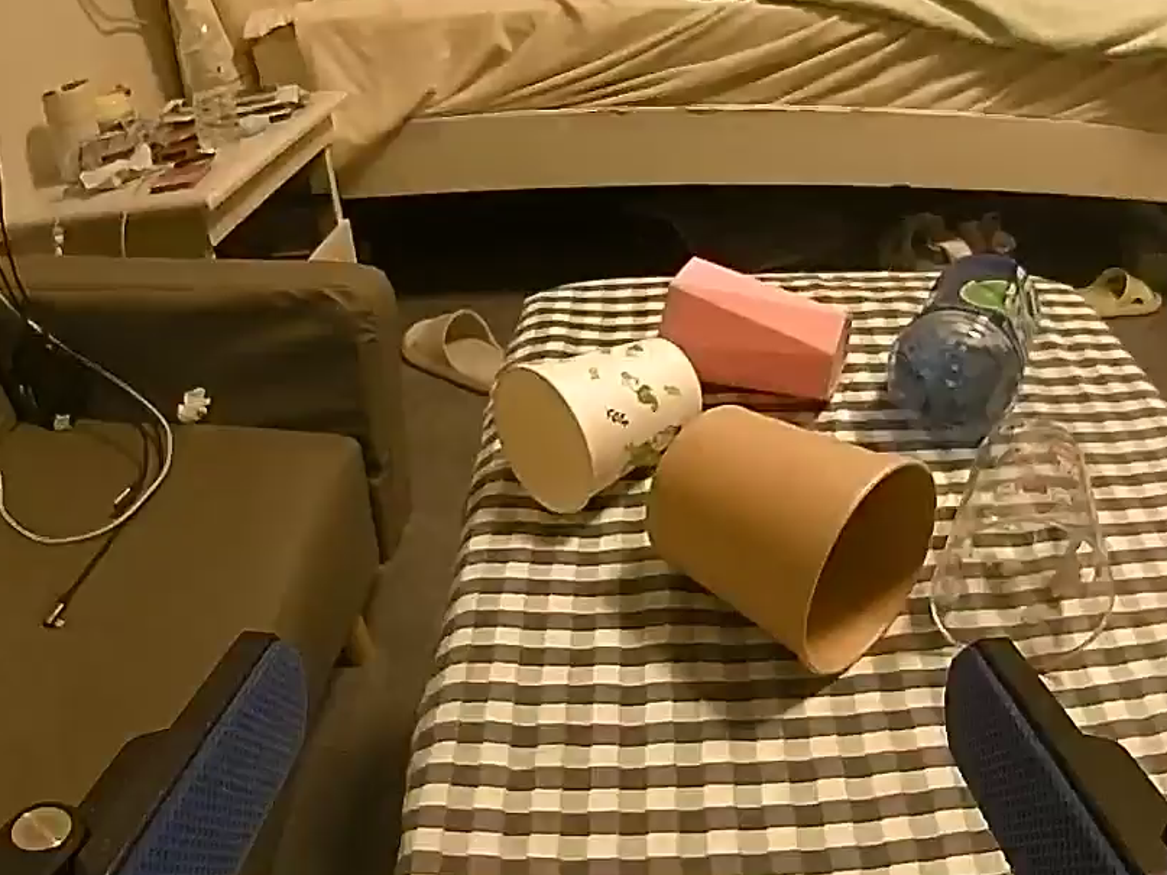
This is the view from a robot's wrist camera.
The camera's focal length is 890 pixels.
**Question:** How far does the blue bottle at column 958, row 362 sit from the brown paper cup at column 797, row 525 (centimetres)? Use a full sentence.
**Answer:** The Euclidean distance from the brown paper cup at column 797, row 525 to the blue bottle at column 958, row 362 measures 18.3 centimeters.

**Question:** Grasp planning: width of the brown paper cup at column 797, row 525 (centimetres)? Use a full sentence.
**Answer:** A gripper closing on the brown paper cup at column 797, row 525 needs an opening of about 7.4 centimeters.

**Question:** Estimate the camera's range to the blue bottle. (Unit: centimetres) Use a full sentence.
**Answer:** The depth of the blue bottle is 43.6 centimeters.

**Question:** Between the brown paper cup at column 797, row 525 and the pink box, which is nearer the lens? Use a full sentence.
**Answer:** When the pink box and the brown paper cup at column 797, row 525 are compared by distance to the camera, the closer is the brown paper cup.

